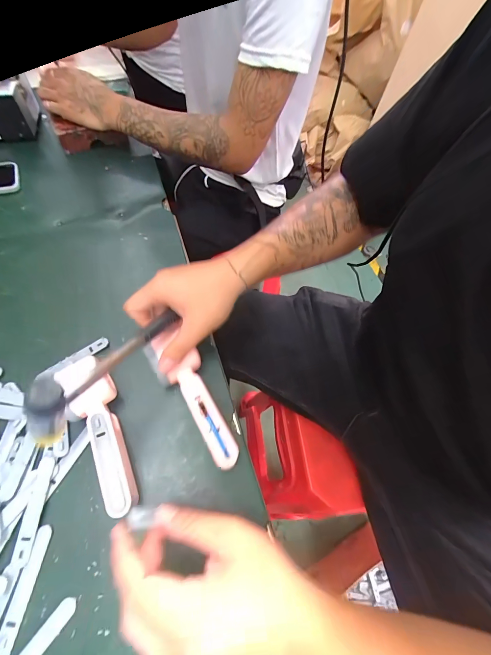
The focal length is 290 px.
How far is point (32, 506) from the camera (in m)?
0.287
